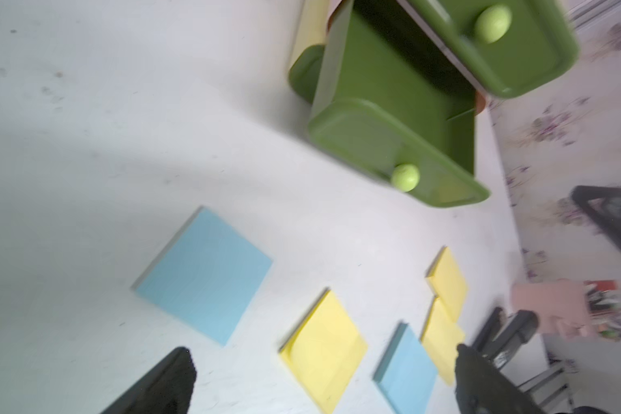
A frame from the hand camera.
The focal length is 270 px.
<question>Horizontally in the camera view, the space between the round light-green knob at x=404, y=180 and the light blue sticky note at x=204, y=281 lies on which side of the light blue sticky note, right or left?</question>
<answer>Right</answer>
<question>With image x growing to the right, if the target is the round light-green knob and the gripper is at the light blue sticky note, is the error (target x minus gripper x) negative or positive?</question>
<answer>Positive</answer>
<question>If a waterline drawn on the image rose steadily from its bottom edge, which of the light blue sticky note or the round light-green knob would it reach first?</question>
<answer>The light blue sticky note</answer>
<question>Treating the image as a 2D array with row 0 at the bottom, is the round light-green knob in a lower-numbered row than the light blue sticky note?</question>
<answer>No</answer>
